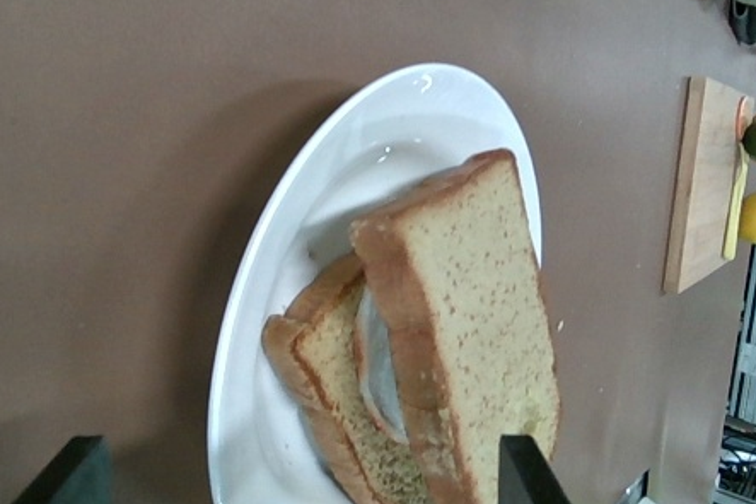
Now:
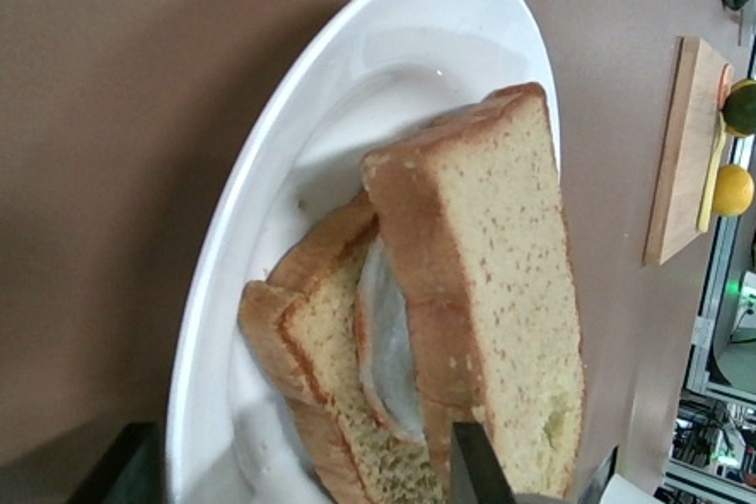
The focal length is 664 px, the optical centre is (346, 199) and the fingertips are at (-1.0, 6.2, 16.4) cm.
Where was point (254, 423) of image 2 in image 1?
[277, 427]
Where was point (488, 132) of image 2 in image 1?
[453, 196]
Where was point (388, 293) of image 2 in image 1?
[379, 322]
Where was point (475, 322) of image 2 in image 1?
[439, 344]
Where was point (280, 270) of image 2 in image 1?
[295, 306]
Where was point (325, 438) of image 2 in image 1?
[332, 437]
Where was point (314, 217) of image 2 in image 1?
[322, 264]
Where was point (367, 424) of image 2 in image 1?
[368, 428]
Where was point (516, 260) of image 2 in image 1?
[480, 295]
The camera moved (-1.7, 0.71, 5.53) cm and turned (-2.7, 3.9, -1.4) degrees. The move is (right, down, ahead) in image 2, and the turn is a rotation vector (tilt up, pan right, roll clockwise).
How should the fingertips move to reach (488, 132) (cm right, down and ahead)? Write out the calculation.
In image 1: (453, 196)
Lens distortion: small
Corrected for the turn = (453, 196) rotated by (2.7, -3.9, 1.4) degrees = (408, 167)
Shift in x = 408 − 488 = -80 px
Pixels from centre = 408 − 346 = 62 px
Depth = (focal length × move right − pixels from centre × move ahead) / shift = (664 × (-1.7) − 62 × 5.53) / (-80) = (-1128.8 − 342.86) / (-80) = -1471.66 / (-80) = 18.4 cm
Right of the camera = (x − centre x) × depth / focal length = (488 − 346) × 18.4 / 664 = 3.9 cm
Down from the camera = (y − centre y) × depth / focal length = (132 − 199) × 18.4 / 664 = -1.9 cm
Offset = (right, down, depth) − fingertips = (3.9, -1.9, 18.4) − (-1.0, 6.2, 16.4) = (4.9, -8.1, 2.0) cm
Between the fingers? no
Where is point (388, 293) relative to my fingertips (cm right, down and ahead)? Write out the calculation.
In image 1: (379, 322)
Lens distortion: small
Corrected for the turn = (379, 322) rotated by (2.7, -3.9, 1.4) degrees = (331, 290)
Shift in x = 331 − 388 = -57 px
Pixels from centre = 331 − 346 = -15 px
Depth = (focal length × move right − pixels from centre × move ahead) / shift = (664 × (-1.7) − (-15) × 5.53) / (-57) = (-1128.8 − (-82.95)) / (-57) = -1045.85 / (-57) = 18.3 cm
Right of the camera = (x − centre x) × depth / focal length = (388 − 346) × 18.3 / 664 = 1.2 cm
Down from the camera = (y − centre y) × depth / focal length = (293 − 199) × 18.3 / 664 = 2.6 cm
Offset = (right, down, depth) − fingertips = (1.2, 2.6, 18.3) − (-1.0, 6.2, 16.4) = (2.2, -3.6, 1.9) cm
Between the fingers? no
